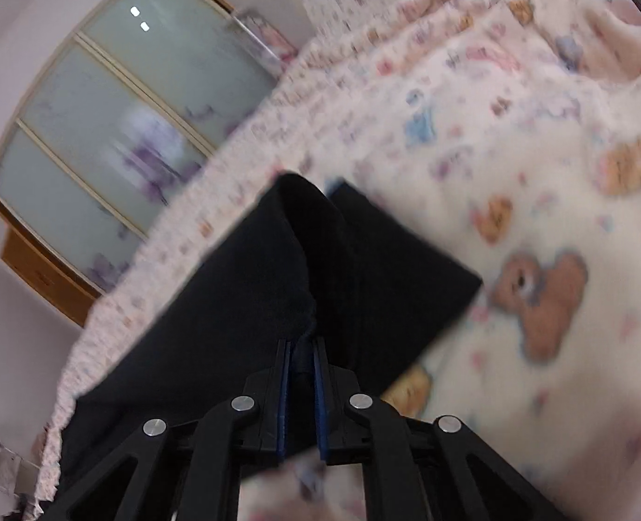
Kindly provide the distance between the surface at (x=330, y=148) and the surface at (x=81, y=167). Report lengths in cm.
About 237.8 centimeters

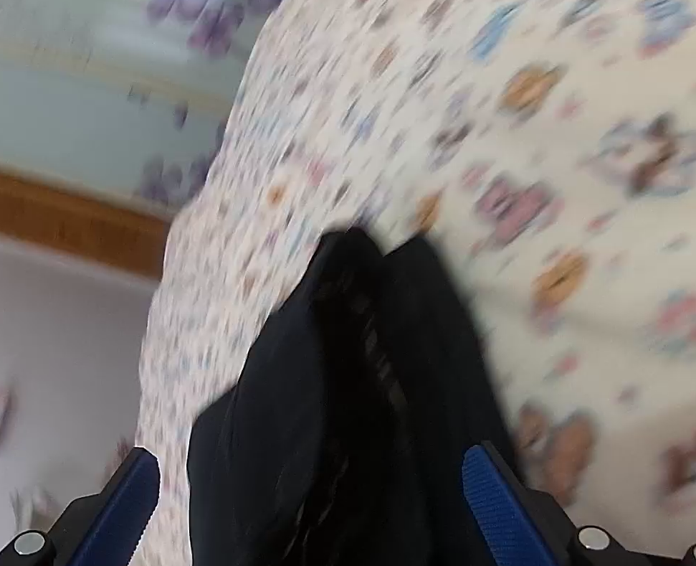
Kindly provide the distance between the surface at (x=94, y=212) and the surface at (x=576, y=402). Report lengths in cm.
About 270.3 centimeters

